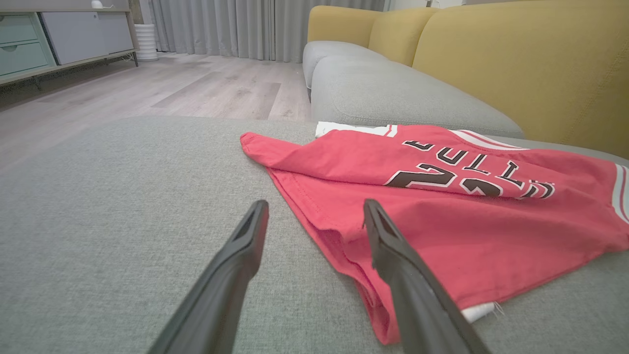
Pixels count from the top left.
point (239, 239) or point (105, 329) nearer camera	Point (239, 239).
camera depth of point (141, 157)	26.8 centimeters.
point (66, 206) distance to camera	19.7 centimeters.
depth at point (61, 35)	149.7 centimeters.
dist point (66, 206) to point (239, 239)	22.0 centimeters.
